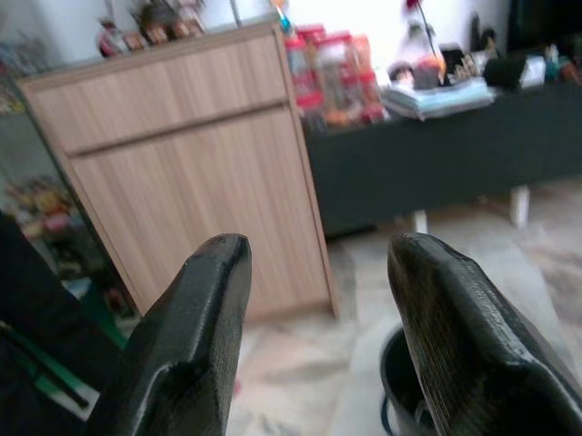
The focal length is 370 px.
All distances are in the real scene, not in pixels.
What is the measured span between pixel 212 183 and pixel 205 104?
0.202 meters

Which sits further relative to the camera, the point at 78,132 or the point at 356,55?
the point at 356,55

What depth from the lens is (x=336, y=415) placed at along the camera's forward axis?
0.929m

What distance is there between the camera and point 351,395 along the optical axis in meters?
0.971

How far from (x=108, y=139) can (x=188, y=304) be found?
96.0 cm

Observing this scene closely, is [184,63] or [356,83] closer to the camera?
[184,63]

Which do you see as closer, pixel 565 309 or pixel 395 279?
pixel 395 279

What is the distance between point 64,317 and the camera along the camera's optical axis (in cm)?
83.9

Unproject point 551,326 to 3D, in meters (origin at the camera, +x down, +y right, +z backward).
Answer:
(0.312, 0.731, -1.029)

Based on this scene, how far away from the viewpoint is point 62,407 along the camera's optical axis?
824mm

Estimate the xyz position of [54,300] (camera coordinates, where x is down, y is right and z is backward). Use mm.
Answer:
(190, -531, -827)

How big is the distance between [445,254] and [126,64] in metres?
0.928

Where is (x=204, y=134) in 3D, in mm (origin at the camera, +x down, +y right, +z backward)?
(-201, -216, -920)

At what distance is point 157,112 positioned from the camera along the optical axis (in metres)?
0.885

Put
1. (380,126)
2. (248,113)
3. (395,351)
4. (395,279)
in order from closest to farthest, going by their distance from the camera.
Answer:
1. (395,279)
2. (395,351)
3. (248,113)
4. (380,126)

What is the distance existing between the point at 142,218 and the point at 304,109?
22.17 inches

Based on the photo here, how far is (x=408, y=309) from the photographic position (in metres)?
0.090

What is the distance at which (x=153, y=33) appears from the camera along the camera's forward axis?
897mm

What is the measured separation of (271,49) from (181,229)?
1.718ft

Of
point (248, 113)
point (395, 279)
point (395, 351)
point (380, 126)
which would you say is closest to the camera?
point (395, 279)

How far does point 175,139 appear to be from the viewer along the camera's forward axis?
3.008ft

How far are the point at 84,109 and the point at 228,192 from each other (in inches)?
15.32

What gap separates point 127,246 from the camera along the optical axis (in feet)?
3.386
